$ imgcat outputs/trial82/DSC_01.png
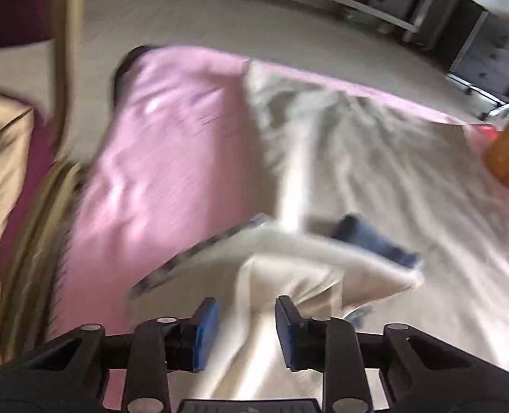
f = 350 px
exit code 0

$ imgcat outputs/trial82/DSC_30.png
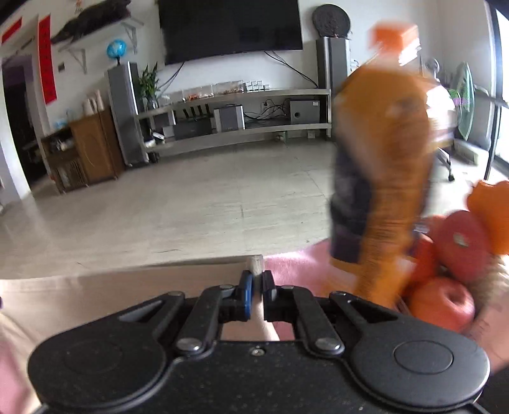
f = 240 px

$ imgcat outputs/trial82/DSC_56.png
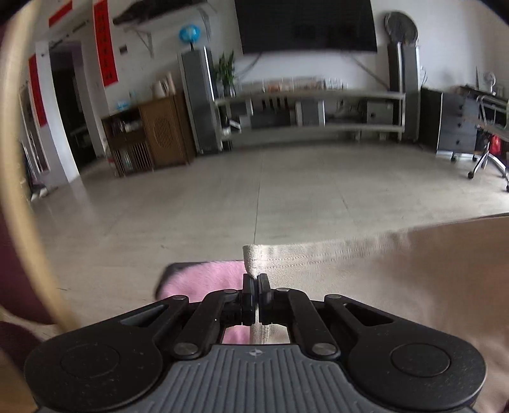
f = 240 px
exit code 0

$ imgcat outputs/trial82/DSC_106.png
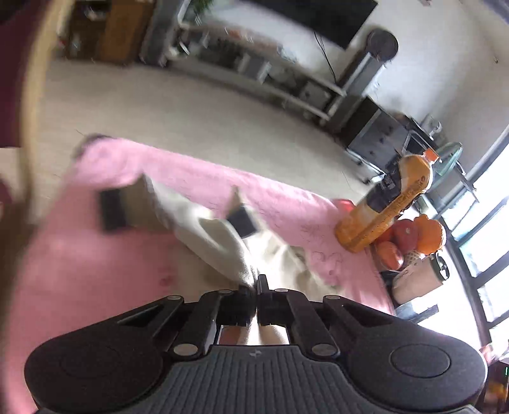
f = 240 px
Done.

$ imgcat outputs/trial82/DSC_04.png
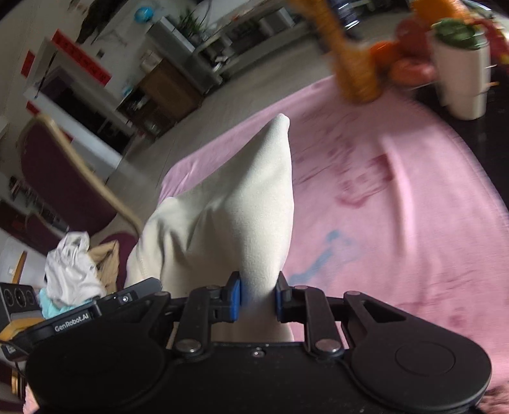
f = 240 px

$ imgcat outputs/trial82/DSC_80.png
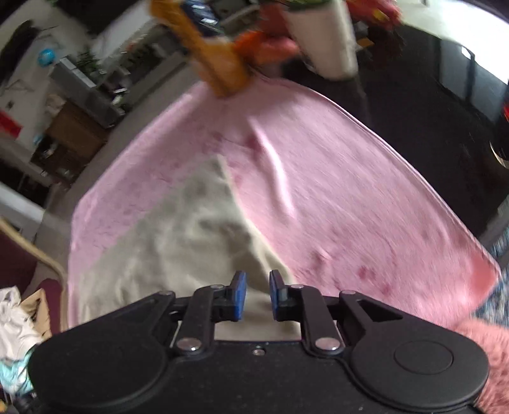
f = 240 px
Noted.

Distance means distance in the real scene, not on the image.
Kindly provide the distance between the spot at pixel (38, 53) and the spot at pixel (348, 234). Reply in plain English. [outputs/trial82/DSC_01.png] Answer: Close to 141.9 cm.
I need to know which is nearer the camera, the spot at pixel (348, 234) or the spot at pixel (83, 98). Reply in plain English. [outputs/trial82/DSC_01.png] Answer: The spot at pixel (348, 234) is closer to the camera.
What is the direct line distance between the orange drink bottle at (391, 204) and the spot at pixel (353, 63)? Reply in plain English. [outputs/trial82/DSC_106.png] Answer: The distance is about 230.1 cm.
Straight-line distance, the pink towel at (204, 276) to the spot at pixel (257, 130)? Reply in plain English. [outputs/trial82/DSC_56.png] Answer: Roughly 191.7 cm.
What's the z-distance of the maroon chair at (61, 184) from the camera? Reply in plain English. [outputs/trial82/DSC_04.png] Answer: 61.7 cm or so.
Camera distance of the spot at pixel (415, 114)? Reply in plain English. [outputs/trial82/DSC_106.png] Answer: Depth: 222.5 cm.
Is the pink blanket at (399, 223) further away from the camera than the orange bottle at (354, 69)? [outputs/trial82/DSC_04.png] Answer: No.
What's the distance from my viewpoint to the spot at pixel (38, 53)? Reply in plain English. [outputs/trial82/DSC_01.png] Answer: It's 113.3 cm away.
